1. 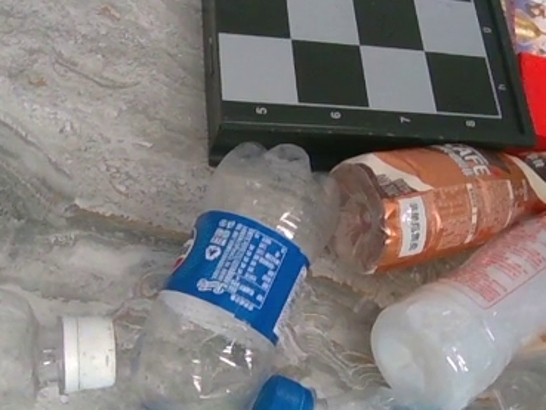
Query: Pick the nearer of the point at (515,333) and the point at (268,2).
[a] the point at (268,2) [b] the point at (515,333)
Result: b
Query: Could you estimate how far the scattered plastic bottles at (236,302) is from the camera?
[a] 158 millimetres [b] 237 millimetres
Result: b
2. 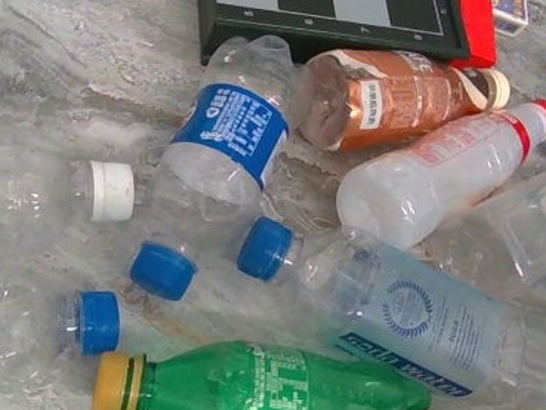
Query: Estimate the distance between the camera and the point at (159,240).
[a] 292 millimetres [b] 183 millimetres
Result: a
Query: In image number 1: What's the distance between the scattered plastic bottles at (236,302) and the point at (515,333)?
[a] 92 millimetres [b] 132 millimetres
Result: b
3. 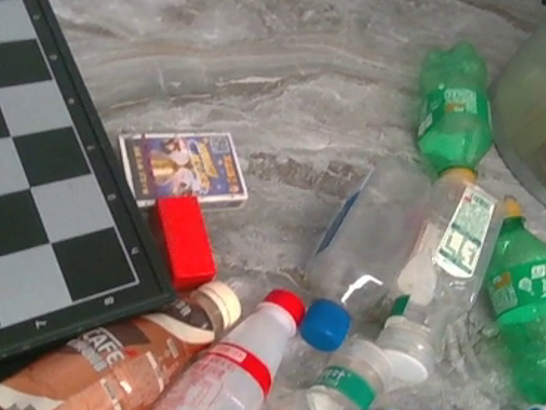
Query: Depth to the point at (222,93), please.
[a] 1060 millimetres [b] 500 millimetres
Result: b
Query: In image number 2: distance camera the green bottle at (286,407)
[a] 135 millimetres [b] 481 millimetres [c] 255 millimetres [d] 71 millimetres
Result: c
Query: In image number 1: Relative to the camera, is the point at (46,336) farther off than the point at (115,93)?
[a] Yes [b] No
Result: b
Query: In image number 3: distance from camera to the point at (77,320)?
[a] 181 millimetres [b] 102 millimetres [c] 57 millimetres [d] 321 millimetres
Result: d
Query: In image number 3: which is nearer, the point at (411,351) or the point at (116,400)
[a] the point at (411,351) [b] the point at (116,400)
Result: b
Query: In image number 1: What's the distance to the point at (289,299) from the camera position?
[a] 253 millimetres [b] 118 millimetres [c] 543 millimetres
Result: a
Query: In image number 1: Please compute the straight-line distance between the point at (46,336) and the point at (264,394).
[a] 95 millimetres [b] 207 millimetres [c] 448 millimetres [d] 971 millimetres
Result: a
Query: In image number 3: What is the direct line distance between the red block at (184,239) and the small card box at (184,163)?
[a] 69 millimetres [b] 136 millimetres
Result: a
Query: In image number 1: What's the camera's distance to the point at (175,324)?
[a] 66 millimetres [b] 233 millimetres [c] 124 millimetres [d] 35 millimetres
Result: b
